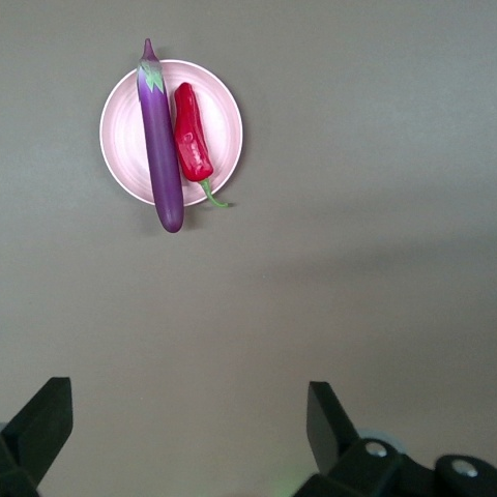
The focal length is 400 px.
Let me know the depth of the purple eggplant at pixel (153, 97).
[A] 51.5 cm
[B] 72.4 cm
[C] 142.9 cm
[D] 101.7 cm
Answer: [A]
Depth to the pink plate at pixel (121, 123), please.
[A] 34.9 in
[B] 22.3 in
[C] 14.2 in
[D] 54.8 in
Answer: [B]
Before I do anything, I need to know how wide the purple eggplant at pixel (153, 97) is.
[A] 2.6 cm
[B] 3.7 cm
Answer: [B]
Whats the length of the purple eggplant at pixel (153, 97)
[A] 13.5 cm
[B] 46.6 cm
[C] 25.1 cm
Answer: [C]
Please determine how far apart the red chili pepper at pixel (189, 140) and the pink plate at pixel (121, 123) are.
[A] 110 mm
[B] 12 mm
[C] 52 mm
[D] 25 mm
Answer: [A]
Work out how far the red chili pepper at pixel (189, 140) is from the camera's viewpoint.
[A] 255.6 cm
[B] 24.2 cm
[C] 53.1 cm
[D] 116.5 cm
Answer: [C]
